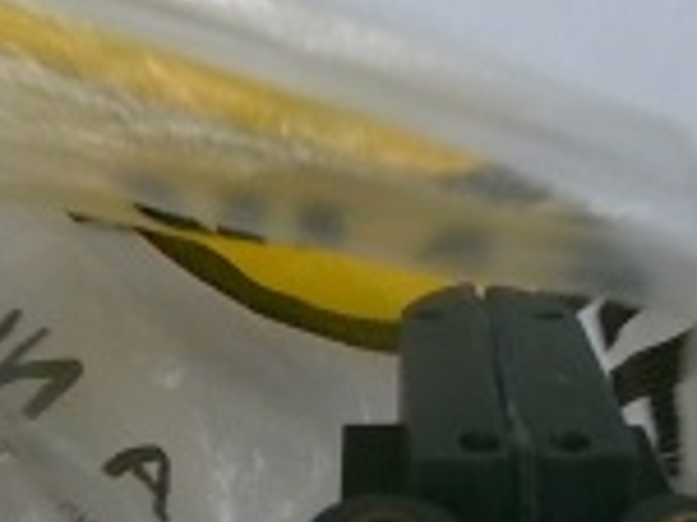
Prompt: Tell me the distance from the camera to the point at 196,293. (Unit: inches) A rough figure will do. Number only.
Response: 7

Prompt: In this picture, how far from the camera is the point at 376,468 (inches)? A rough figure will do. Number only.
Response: 3

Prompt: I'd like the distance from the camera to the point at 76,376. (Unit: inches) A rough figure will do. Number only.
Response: 6

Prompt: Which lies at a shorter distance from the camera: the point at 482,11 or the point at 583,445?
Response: point at 583,445

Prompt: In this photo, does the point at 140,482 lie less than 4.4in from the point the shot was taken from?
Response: no

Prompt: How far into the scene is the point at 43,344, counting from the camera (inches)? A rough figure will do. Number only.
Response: 7

